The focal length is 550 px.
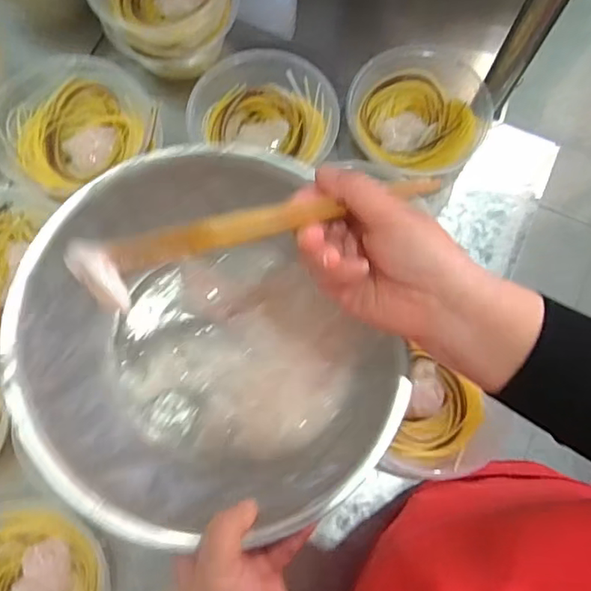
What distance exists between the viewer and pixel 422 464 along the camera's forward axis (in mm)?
550

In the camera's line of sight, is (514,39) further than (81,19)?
No

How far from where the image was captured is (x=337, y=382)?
46.8 cm

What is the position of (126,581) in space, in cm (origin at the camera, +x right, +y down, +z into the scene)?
(-15.8, 26.8, 51.7)

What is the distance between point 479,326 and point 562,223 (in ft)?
4.662

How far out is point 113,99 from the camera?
632mm

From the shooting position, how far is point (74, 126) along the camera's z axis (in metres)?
0.651

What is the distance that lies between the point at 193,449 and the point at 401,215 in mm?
272

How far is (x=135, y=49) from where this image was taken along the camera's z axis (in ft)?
2.174

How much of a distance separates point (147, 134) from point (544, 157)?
499 millimetres

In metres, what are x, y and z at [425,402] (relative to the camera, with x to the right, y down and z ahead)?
(0.140, 0.116, 0.597)

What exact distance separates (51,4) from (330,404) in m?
0.605

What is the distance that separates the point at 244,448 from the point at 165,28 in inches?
18.98

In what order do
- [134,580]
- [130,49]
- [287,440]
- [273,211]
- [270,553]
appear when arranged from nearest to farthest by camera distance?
[273,211] < [270,553] < [287,440] < [134,580] < [130,49]

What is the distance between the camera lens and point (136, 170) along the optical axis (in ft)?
1.316

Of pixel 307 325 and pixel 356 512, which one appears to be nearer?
pixel 307 325

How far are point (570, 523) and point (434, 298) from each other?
15.8 cm

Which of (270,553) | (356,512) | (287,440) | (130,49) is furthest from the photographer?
(130,49)

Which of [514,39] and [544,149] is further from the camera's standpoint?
[544,149]

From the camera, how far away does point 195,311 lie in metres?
0.489

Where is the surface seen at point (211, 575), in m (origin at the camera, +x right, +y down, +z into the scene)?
(-0.052, 0.175, 0.345)

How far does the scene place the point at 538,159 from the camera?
28.77 inches

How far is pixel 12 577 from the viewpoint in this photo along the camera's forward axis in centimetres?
55.0
